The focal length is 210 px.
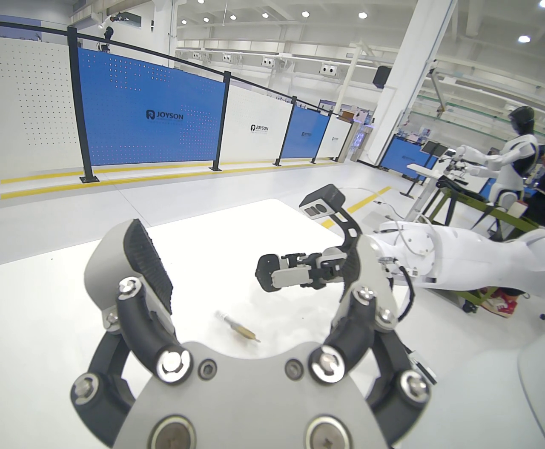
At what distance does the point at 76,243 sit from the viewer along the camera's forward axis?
121.1 cm

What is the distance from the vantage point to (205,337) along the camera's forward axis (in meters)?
0.351

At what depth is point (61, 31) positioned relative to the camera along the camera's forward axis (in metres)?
1.196

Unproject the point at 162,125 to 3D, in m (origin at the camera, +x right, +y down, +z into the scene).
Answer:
(-0.990, -1.048, 2.060)

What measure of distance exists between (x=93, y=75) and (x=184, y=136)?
948 millimetres

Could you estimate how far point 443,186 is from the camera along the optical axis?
140.5 centimetres

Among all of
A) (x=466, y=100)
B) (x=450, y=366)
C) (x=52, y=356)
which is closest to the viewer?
(x=52, y=356)

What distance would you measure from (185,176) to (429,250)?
241.0 centimetres

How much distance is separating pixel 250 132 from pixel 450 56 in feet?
16.366

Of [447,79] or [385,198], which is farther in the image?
[447,79]

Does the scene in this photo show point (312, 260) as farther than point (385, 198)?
No

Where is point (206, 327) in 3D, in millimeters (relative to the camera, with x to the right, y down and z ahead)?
(-94, 184, 368)

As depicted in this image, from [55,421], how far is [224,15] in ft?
26.200

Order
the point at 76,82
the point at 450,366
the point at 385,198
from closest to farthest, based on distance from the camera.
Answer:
the point at 450,366
the point at 76,82
the point at 385,198

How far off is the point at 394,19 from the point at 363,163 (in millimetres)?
3280

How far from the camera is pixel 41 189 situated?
4.935 ft

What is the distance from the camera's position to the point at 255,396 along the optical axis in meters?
0.055

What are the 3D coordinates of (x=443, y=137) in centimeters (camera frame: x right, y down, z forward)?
(456.6, -219.3, 470.8)

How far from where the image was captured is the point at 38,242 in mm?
1140

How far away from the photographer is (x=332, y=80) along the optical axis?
5393 mm

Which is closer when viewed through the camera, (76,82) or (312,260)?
(312,260)

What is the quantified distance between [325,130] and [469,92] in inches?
136.64

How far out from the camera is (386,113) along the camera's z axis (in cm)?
355.2
